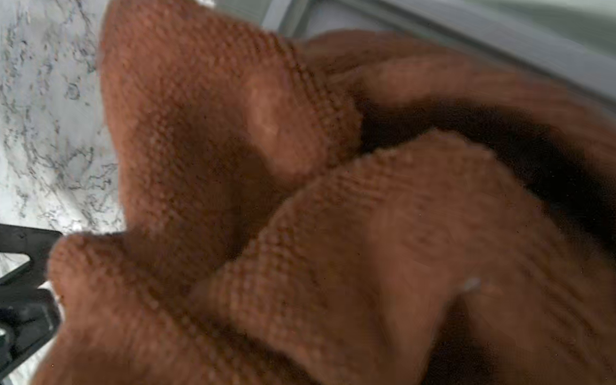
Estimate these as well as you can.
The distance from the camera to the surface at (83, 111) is 18.0 cm.
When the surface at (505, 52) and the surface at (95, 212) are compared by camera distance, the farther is the surface at (95, 212).
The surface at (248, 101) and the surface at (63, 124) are 18.8 cm apart.
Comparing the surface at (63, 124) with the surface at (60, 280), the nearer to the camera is the surface at (60, 280).
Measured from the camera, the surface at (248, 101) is 6.5 cm away.
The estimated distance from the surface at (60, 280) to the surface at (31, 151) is 22.1 cm.
